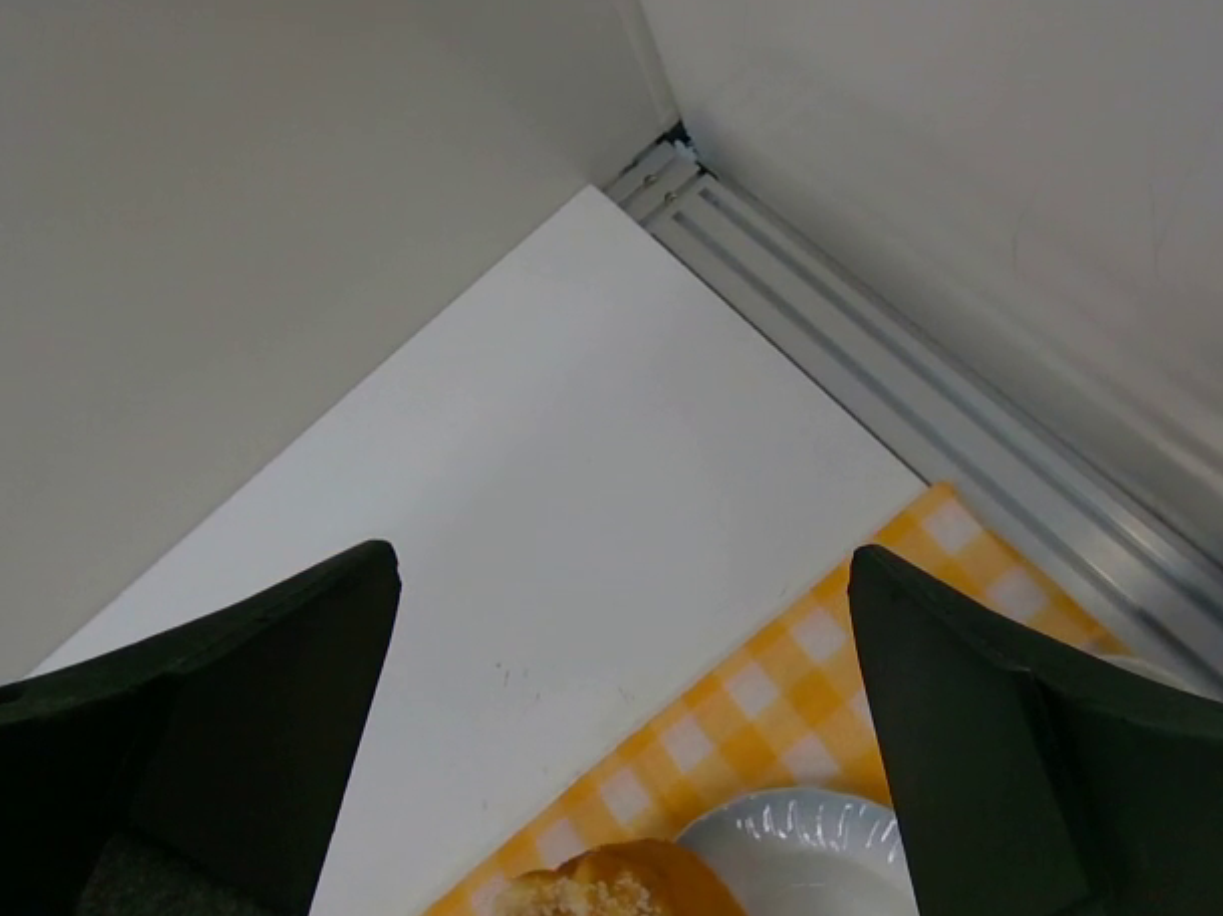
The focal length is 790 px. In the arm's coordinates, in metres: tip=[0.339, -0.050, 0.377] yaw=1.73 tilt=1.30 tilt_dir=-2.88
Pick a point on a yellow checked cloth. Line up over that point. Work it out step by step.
Yellow checked cloth: at (778, 718)
Going straight down, the gripper lands at: (849, 722)
Gap right in the image: about -0.040 m
Gap up in the image: about 0.003 m
Image right, in the arm's axes = (cos(yaw), sin(yaw)) = (cos(1.73), sin(1.73)) = (-0.159, 0.987)
Image up, in the arm's axes = (-sin(yaw), cos(yaw)) = (-0.987, -0.159)
Move = gap right * image right + gap up * image up = -0.040 * (-0.159, 0.987) + 0.003 * (-0.987, -0.159) = (0.003, -0.040) m
Target = tip + move = (0.339, -0.050) + (0.003, -0.040) = (0.342, -0.090) m
Distance to move = sqrt(0.003^2 + (-0.040)^2) = 0.040 m
Already lined up (within 0.02 m)? 0.040 >= 0.02, so no
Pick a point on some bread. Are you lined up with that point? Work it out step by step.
Bread: at (635, 892)
Going straight down, the gripper lands at: (849, 722)
Gap right in the image: about -0.077 m
Gap up in the image: about -0.078 m
Image right, in the arm's axes = (cos(yaw), sin(yaw)) = (cos(1.73), sin(1.73)) = (-0.159, 0.987)
Image up, in the arm's axes = (-sin(yaw), cos(yaw)) = (-0.987, -0.159)
Move = gap right * image right + gap up * image up = -0.077 * (-0.159, 0.987) + (-0.078) * (-0.987, -0.159) = (0.089, -0.064) m
Target = tip + move = (0.339, -0.050) + (0.089, -0.064) = (0.428, -0.114) m
Distance to move = sqrt(0.089^2 + (-0.064)^2) = 0.110 m
Lined up (within 0.02 m)? 0.110 >= 0.02, so no
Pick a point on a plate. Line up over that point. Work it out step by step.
Plate: at (808, 858)
Going straight down, the gripper lands at: (849, 722)
Gap right in the image: about -0.026 m
Gap up in the image: about -0.071 m
Image right, in the arm's axes = (cos(yaw), sin(yaw)) = (cos(1.73), sin(1.73)) = (-0.159, 0.987)
Image up, in the arm's axes = (-sin(yaw), cos(yaw)) = (-0.987, -0.159)
Move = gap right * image right + gap up * image up = -0.026 * (-0.159, 0.987) + (-0.071) * (-0.987, -0.159) = (0.074, -0.014) m
Target = tip + move = (0.339, -0.050) + (0.074, -0.014) = (0.413, -0.064) m
Distance to move = sqrt(0.074^2 + (-0.014)^2) = 0.075 m
Already lined up (within 0.02 m)? 0.075 >= 0.02, so no
